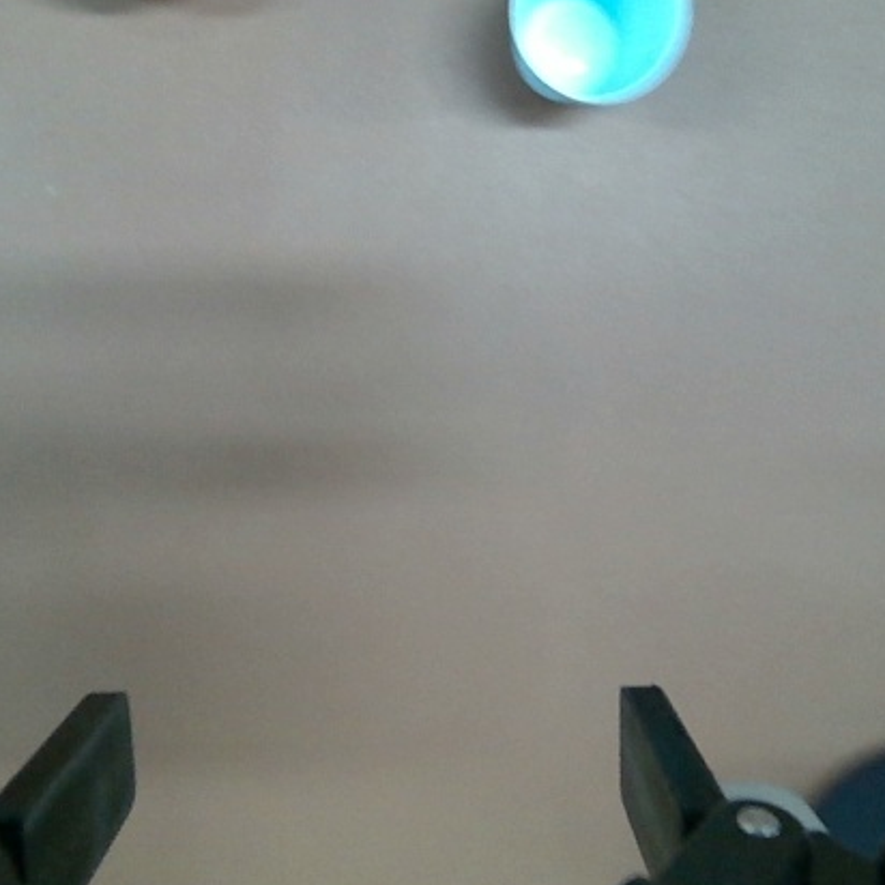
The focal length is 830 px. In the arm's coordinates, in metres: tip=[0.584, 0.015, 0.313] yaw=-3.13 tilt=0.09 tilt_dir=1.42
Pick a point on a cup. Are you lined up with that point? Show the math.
Cup: at (598, 7)
Going straight down, the gripper lands at: (418, 383)
Offset right in the picture ≈ 0.096 m
Offset up in the picture ≈ 0.202 m
Picture right, in the arm's axes = (cos(yaw), sin(yaw)) = (cos(-3.13), sin(-3.13)) = (-1.000, -0.012)
Picture up, in the arm's axes = (-sin(yaw), cos(yaw)) = (0.012, -1.000)
Move = offset right · picture right + offset up · picture up = 0.096 · (-1.000, -0.012) + 0.202 · (0.012, -1.000) = (-0.094, -0.203) m
New position = tip + move = (0.584, 0.015) + (-0.094, -0.203) = (0.490, -0.188) m
Distance to move = √((-0.094)² + (-0.203)²) = 0.224 m
Lined up (within 0.02 m)? 0.224 ≥ 0.02, so no
